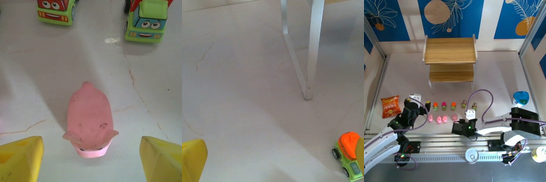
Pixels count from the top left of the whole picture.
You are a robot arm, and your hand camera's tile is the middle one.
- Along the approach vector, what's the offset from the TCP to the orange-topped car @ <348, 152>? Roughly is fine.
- 5 cm.
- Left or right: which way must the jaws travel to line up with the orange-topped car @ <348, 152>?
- Right.
